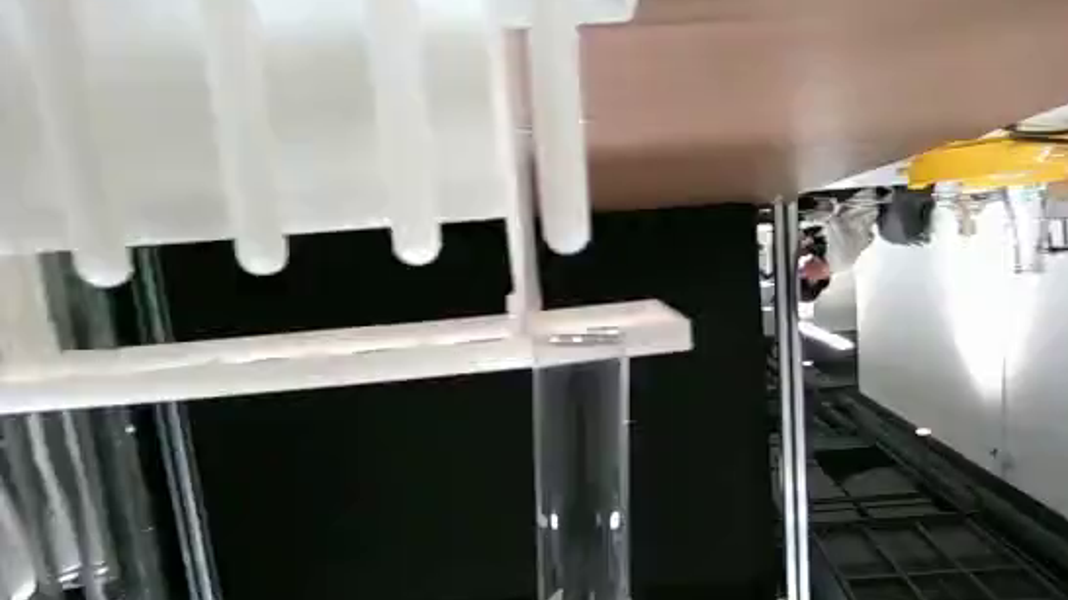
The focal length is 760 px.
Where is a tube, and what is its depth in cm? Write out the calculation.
Location: (579, 397)
Edge pixels: (538, 596), (628, 596)
Size in the image = 628 - 538 = 90 px
Physical size ≈ 1.7 cm
Depth = focal length * physical size / size in the image = 760 * 1.7 / 90 = 14.4 cm
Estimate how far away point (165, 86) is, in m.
0.17
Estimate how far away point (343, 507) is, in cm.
144.2
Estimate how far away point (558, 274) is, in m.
1.39
